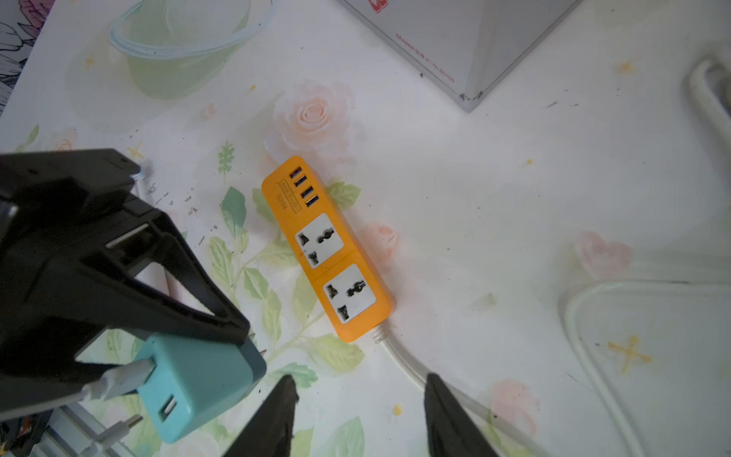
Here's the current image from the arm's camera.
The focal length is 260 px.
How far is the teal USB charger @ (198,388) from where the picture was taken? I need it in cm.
Approximately 10.7cm.
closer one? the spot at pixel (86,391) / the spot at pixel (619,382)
The spot at pixel (86,391).
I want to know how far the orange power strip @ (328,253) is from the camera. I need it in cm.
Approximately 21.6cm.
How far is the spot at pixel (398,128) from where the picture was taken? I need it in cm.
Approximately 25.3cm.
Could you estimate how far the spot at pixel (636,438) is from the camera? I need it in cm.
Approximately 17.7cm.
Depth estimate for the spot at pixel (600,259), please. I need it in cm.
Approximately 19.8cm.
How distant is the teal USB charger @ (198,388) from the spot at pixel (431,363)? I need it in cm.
Approximately 17.2cm.
